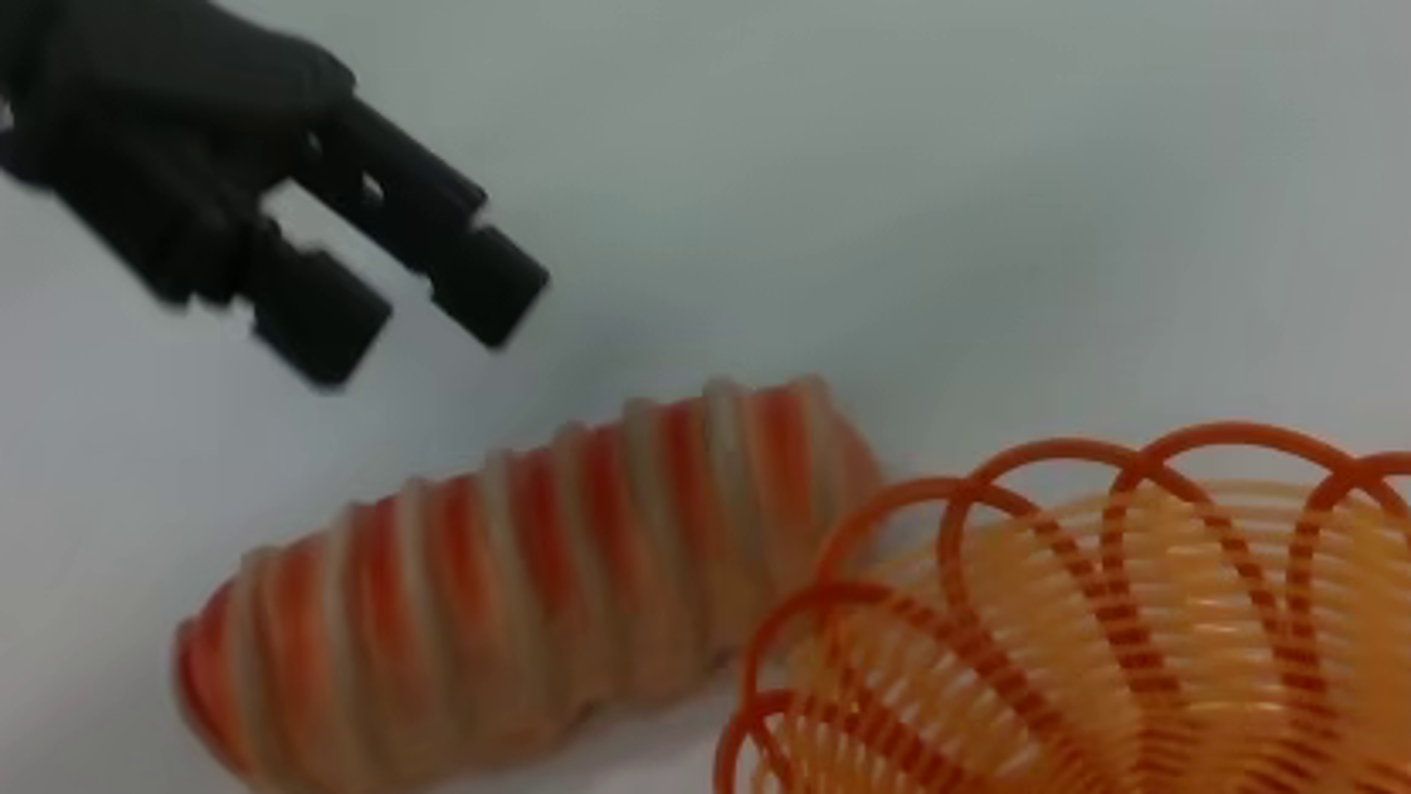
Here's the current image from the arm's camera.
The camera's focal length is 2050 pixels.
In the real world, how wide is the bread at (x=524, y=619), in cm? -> ~5.4 cm
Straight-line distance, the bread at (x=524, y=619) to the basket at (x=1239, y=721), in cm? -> ~13.3 cm
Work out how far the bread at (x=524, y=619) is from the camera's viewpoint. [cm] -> ~39.9 cm
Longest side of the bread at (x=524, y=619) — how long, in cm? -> ~14.2 cm
